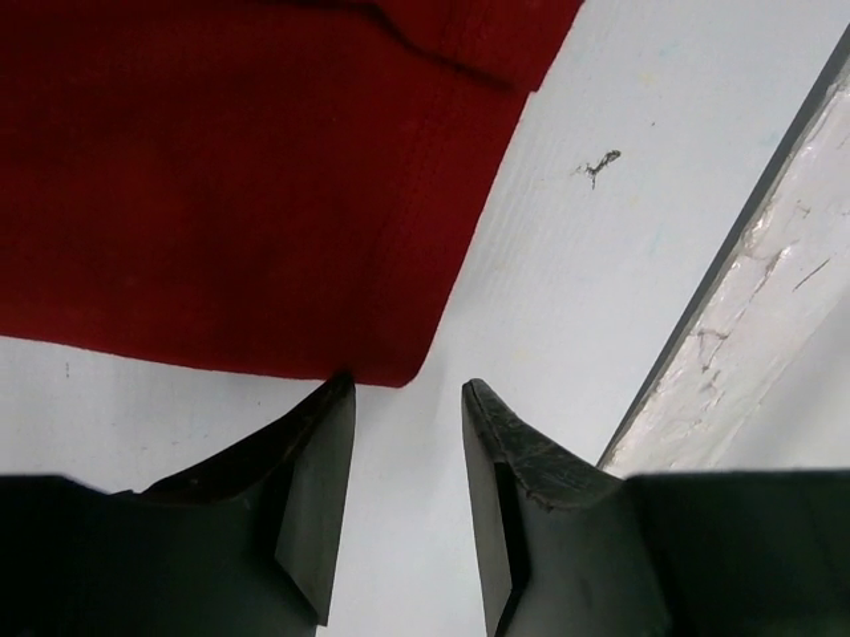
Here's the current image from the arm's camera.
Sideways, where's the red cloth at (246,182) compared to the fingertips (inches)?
Left by 1.4in.
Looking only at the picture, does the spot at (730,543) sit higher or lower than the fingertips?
Lower.
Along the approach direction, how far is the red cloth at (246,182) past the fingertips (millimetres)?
Approximately 19mm.
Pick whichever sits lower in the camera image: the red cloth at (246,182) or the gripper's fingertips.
The gripper's fingertips.
